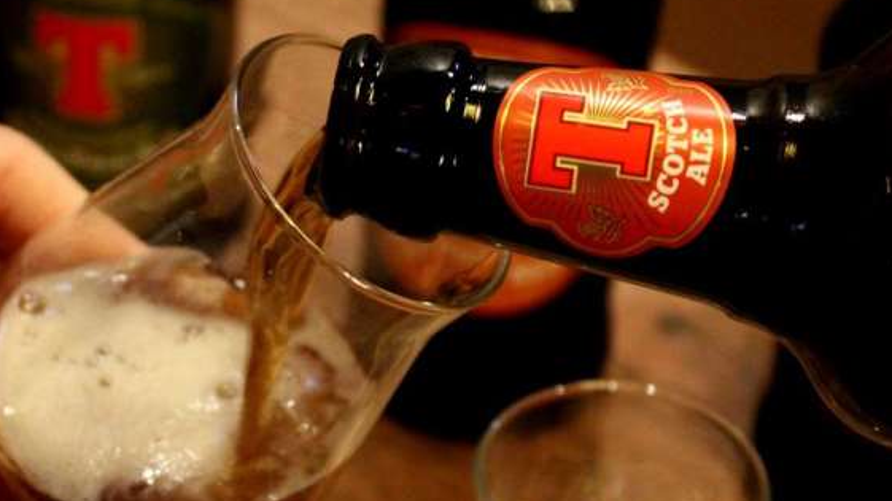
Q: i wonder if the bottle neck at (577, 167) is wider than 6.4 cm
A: No.
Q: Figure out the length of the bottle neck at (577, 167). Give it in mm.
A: I'd say 69 mm.
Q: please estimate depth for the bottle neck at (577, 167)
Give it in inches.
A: Close to 15.5 in.
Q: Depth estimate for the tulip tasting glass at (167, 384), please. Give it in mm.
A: Approximately 432 mm.
